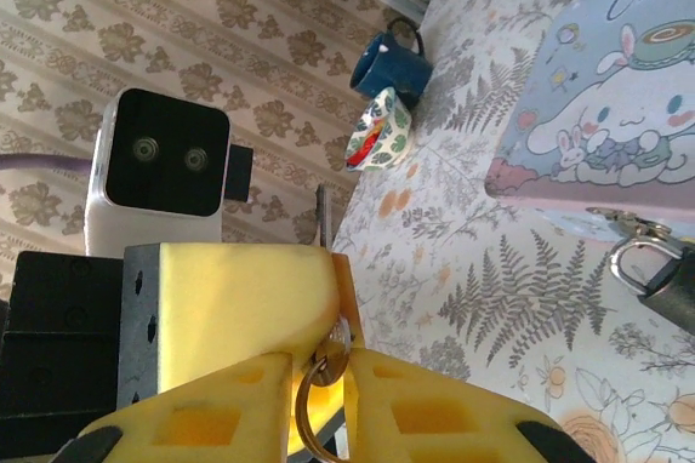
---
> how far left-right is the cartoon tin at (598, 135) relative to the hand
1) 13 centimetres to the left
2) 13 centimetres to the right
2
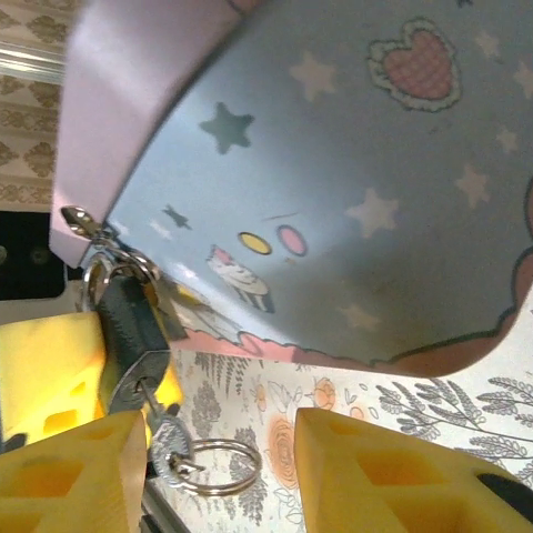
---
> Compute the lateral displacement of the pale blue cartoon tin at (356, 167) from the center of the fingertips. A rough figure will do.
2 centimetres to the right
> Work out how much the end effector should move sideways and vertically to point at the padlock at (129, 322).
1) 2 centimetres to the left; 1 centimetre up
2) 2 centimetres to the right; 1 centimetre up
1
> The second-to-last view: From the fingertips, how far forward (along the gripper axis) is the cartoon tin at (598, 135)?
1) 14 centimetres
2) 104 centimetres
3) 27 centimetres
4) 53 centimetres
1
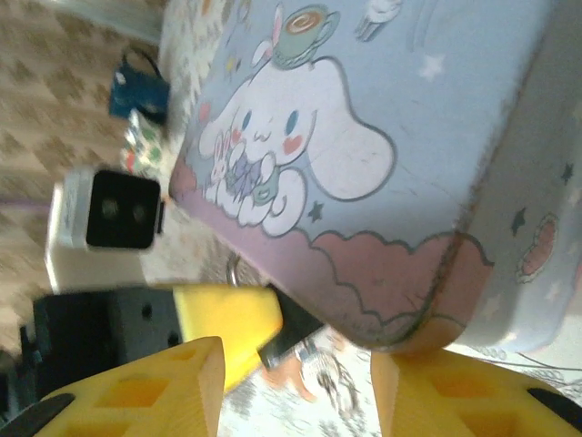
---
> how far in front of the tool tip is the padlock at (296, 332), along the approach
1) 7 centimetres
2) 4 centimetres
2
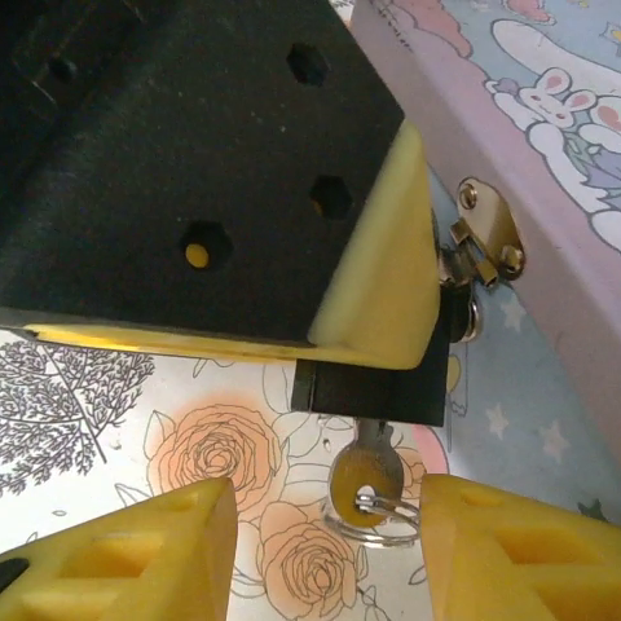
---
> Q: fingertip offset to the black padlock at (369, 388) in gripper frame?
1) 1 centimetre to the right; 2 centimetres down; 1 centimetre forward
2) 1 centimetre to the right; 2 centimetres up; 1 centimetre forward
2
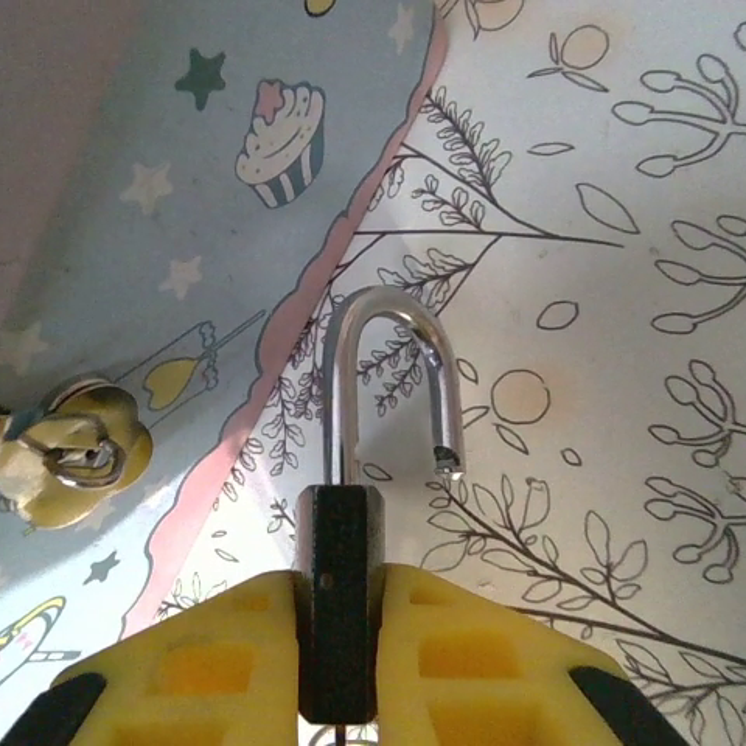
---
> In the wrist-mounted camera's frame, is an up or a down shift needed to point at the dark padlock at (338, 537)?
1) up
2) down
1
